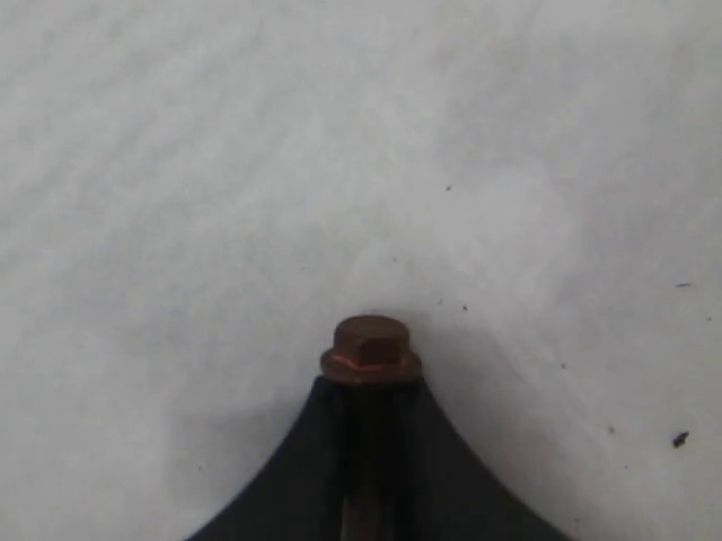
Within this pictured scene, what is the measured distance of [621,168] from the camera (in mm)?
116

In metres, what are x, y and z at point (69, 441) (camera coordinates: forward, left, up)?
(0.123, 0.066, -0.043)

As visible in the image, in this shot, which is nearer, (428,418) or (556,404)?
(428,418)

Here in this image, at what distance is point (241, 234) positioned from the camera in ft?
0.385

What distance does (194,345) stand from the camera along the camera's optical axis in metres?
0.120

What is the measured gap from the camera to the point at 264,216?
0.384ft

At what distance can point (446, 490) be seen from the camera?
0.070 meters

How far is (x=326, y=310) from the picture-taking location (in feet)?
0.391

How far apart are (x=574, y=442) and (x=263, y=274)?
0.257 feet

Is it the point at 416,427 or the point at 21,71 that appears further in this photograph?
the point at 21,71

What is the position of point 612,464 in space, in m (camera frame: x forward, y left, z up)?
(0.124, -0.055, -0.049)

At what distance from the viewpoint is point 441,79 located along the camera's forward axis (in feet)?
0.372

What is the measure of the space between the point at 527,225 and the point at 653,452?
0.193 feet

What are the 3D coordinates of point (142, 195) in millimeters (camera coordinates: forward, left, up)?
(116, 47, 10)

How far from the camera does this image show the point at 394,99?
0.374 feet

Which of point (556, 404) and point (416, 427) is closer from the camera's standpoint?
point (416, 427)

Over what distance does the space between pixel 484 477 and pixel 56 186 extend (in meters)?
0.101

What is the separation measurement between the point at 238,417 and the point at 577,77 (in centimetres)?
10.2

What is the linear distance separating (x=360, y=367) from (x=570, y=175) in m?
0.059

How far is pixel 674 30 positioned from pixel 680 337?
0.064 metres

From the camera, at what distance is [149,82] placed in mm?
114
